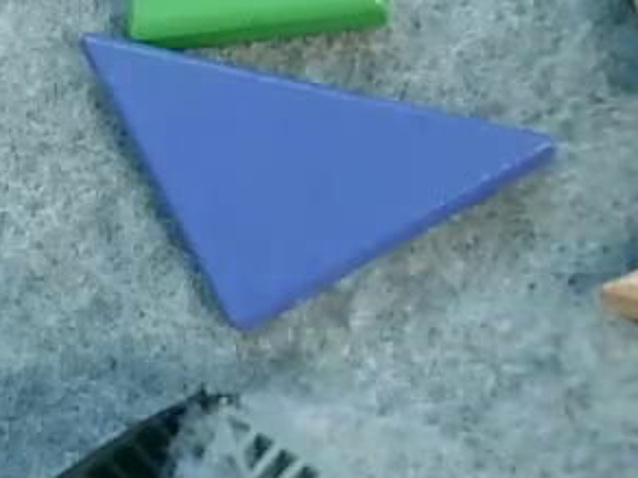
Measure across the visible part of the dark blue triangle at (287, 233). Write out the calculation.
True size ≈ 3.1 cm
Edge pixels: (268, 319), (320, 87)
Apparent size = √((320 - 268)² + (319 - 87)²) = 238 px
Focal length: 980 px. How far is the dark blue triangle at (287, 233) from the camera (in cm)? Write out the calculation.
Distance = focal length · true size / apparent size = 980 · 3.1 / 238 = 12.8 cm
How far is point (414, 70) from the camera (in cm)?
13.3
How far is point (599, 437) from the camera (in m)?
0.12
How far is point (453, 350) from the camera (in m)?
0.13
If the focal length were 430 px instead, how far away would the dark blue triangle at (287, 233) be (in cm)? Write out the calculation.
Distance = focal length · true size / apparent size = 430 · 3.1 / 238 = 5.6 cm
